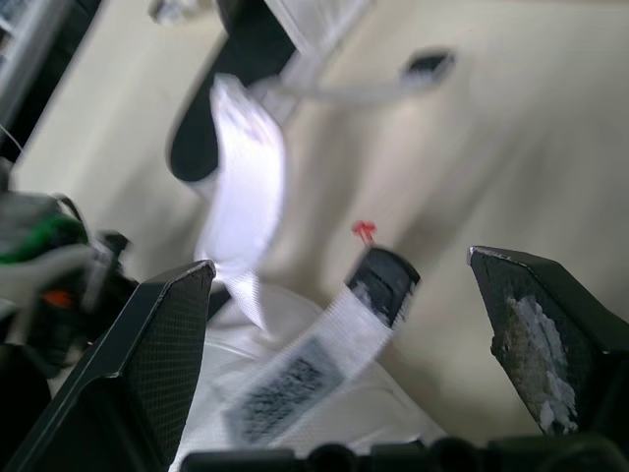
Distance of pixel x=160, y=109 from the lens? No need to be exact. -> 34 cm
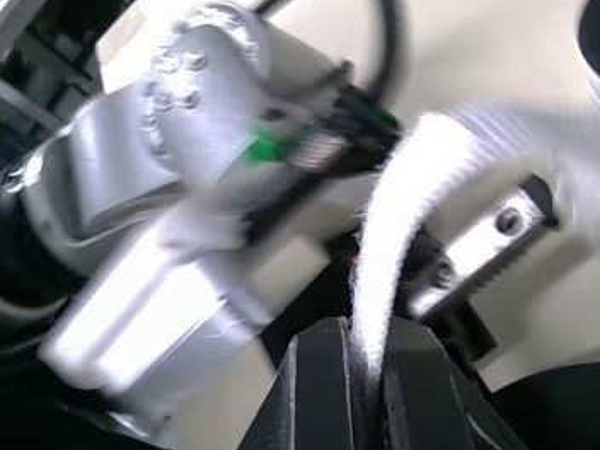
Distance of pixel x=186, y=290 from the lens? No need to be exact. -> 11 cm
